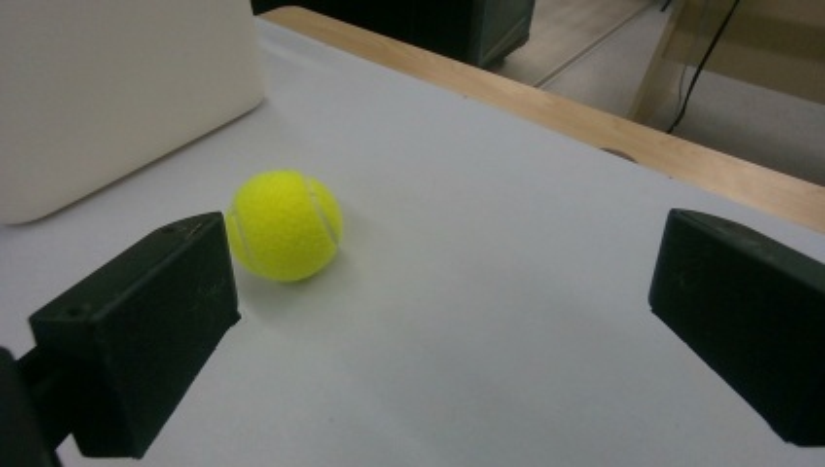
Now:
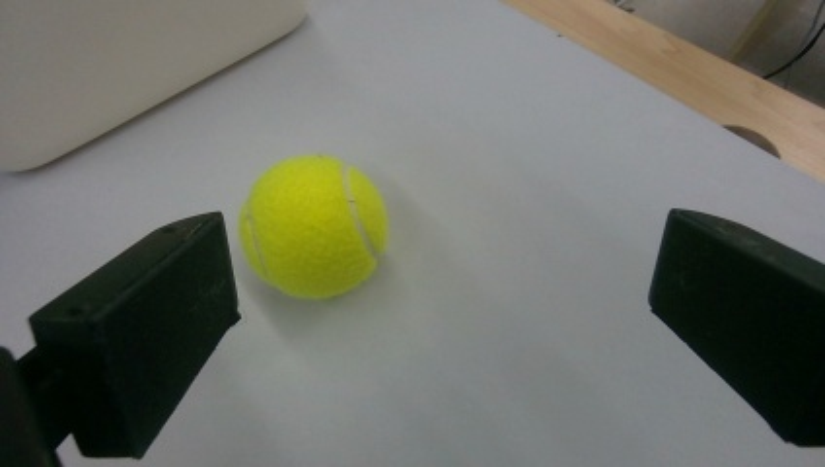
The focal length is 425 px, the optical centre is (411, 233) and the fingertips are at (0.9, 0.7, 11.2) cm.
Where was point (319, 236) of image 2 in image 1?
[290, 217]
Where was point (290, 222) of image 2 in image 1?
[268, 209]
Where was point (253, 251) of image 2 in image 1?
[238, 238]
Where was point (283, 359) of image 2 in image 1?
[261, 335]
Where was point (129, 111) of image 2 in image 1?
[120, 170]
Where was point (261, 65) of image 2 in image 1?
[229, 133]
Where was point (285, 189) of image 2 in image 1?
[261, 187]
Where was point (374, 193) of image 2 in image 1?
[330, 193]
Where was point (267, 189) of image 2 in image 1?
[248, 189]
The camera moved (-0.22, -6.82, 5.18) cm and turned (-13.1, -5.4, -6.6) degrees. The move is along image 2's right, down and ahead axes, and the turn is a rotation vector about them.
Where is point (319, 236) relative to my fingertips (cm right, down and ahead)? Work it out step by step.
Match in image 1: (290, 217)
Lens distortion: small
With the camera's turn undone = (290, 217) rotated by (13.1, 5.4, 6.6) degrees = (337, 107)
Disparity in y = 107 − 236 = -129 px
Pixels from centre = 107 − 233 = -126 px
Depth = (focal length × move down − pixels from centre × move ahead) ÷ disparity = (425 × (-6.82) − (-126) × 5.18) ÷ (-129) = (-2898.5 − (-652.68)) ÷ (-129) = -2245.82 ÷ (-129) = 17.4 cm
Right of the camera = (x − centre x) × depth ÷ focal length = (319 − 411) × 17.4 ÷ 425 = -3.8 cm
Down from the camera = (y − centre y) × depth ÷ focal length = (236 − 233) × 17.4 ÷ 425 = 0.1 cm
From the fingertips = (right, down, depth) − fingertips = (-3.8, 0.1, 17.4) − (0.9, 0.7, 11.2) = (-4.7, -0.6, 6.2) cm
If I closed now, would that point be between the fingertips? no
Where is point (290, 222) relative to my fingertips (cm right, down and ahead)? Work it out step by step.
Match in image 1: (268, 209)
Lens distortion: small
With the camera's turn undone = (268, 209) rotated by (13.1, 5.4, 6.6) degrees = (316, 96)
Disparity in y = 96 − 222 = -126 px
Pixels from centre = 96 − 233 = -137 px
Depth = (focal length × move down − pixels from centre × move ahead) ÷ disparity = (425 × (-6.82) − (-137) × 5.18) ÷ (-126) = (-2898.5 − (-709.66)) ÷ (-126) = -2188.84 ÷ (-126) = 17.4 cm
Right of the camera = (x − centre x) × depth ÷ focal length = (290 − 411) × 17.4 ÷ 425 = -5.0 cm
Down from the camera = (y − centre y) × depth ÷ focal length = (222 − 233) × 17.4 ÷ 425 = -0.5 cm
From the fingertips = (right, down, depth) − fingertips = (-5.0, -0.5, 17.4) − (0.9, 0.7, 11.2) = (-5.9, -1.2, 6.2) cm
If I closed now, would that point be between the fingertips? no
